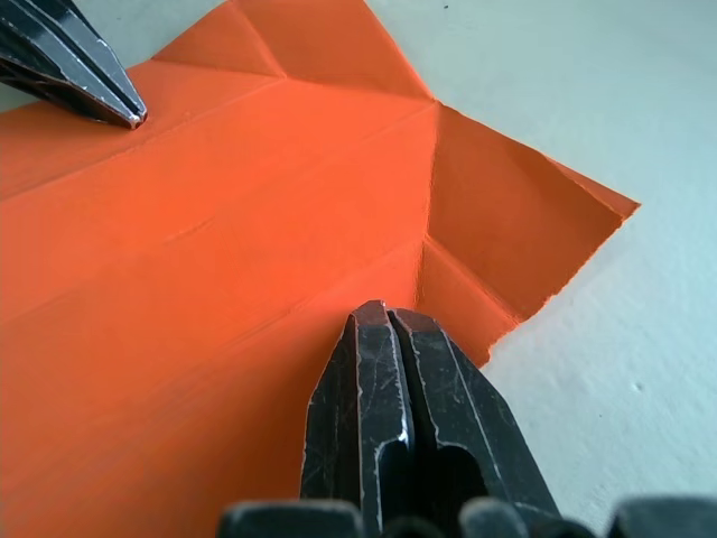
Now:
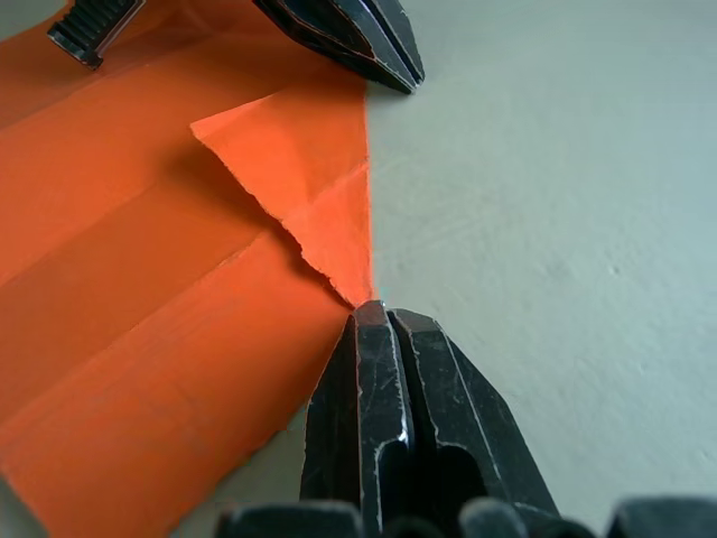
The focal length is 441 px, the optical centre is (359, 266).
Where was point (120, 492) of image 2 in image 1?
out of view
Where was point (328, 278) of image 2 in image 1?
hidden
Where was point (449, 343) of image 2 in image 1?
on the gripper
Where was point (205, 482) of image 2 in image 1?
out of view
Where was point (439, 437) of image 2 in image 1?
on the gripper
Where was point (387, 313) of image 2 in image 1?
on the gripper
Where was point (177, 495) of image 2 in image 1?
out of view
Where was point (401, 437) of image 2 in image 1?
on the gripper
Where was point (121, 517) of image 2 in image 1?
out of view
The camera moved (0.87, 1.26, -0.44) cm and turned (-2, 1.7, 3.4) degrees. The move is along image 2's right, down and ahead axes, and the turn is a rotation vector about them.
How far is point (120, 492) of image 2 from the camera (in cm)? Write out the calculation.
Match in image 1: out of view, so can't triangulate
Estimated depth ~ 8.5 cm
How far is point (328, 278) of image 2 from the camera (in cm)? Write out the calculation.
Match in image 1: hidden, so can't triangulate
Estimated depth ~ 10.9 cm
